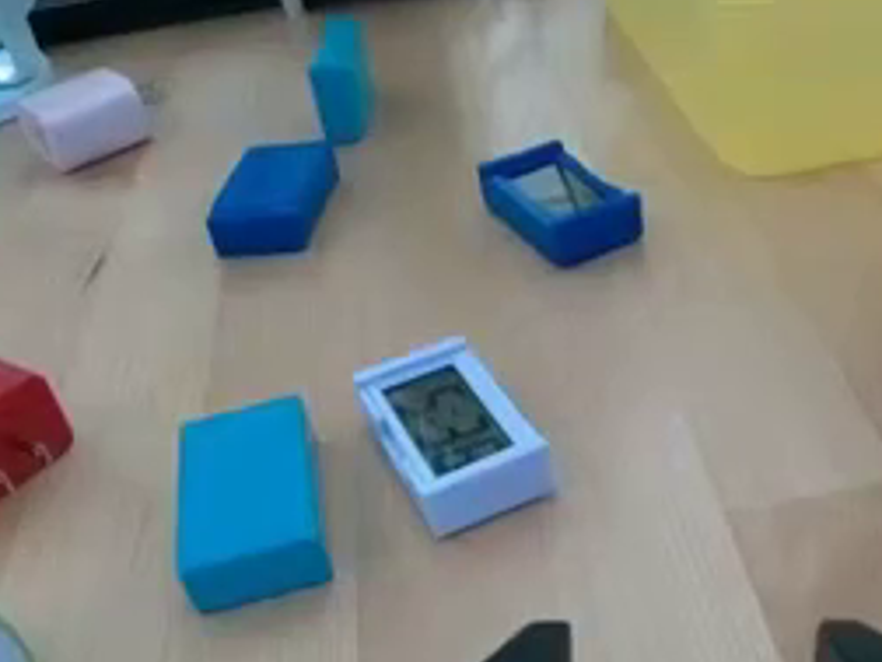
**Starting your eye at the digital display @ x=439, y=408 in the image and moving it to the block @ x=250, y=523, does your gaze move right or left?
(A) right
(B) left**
(B)

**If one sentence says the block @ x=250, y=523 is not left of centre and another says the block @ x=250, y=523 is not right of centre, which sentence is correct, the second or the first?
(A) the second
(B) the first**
(A)

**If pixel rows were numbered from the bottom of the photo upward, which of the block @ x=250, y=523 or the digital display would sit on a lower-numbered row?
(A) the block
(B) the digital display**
(A)

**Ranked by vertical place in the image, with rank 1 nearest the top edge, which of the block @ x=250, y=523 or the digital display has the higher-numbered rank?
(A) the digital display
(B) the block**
(B)

